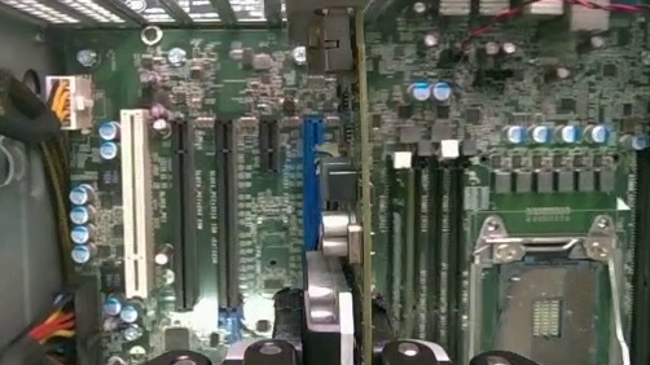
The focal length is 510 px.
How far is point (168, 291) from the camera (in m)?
0.243
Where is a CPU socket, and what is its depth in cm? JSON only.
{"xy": [550, 300], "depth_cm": 25.1}
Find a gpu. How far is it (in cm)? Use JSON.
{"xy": [330, 331], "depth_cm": 11.5}
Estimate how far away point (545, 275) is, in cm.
24.8
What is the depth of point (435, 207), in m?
0.243
